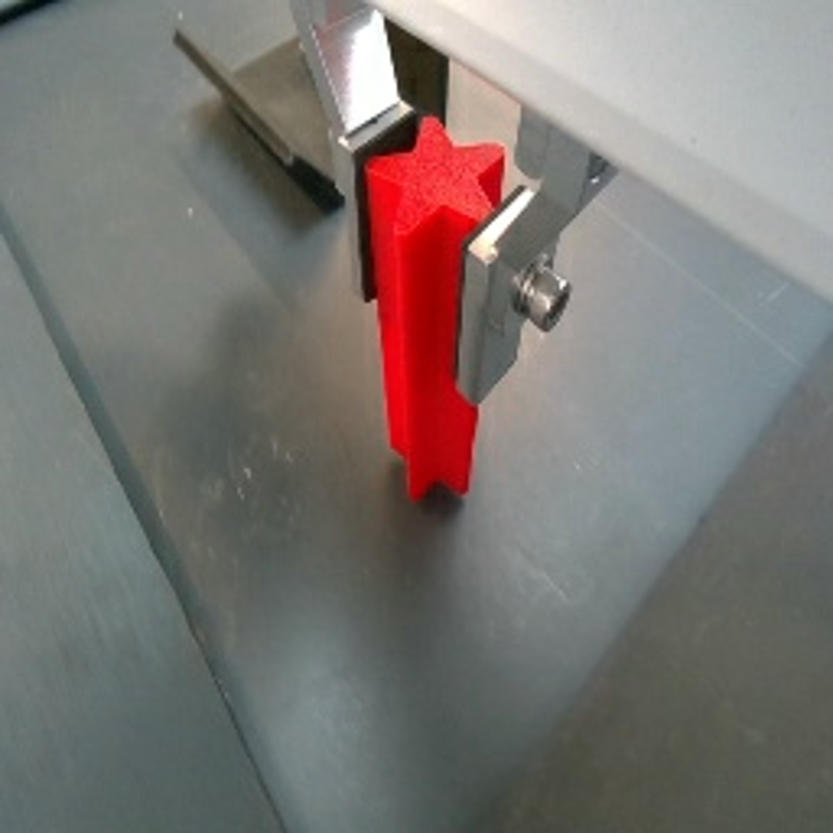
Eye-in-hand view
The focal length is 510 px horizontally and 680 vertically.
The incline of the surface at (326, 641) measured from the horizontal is 0 degrees.
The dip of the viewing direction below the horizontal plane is 57 degrees.
